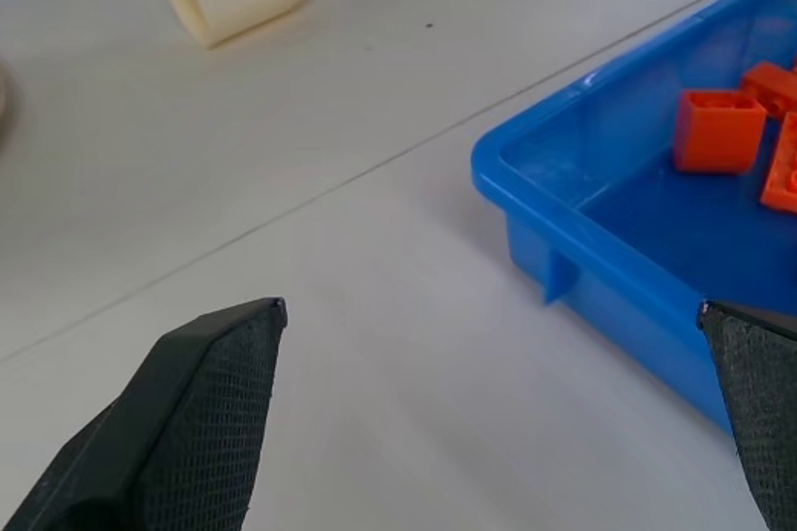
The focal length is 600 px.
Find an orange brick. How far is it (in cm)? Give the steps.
Position in the image: (718, 121)
Opposite edges: (719, 91), (719, 172)
Apparent size = 172 - 91 = 81 px
Real size ≈ 3.6 cm
Depth = focal length · real size / apparent size = 600 · 3.6 / 81 = 26.7 cm
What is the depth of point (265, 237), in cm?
27.1
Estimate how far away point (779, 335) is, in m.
0.080
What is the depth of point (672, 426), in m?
0.197
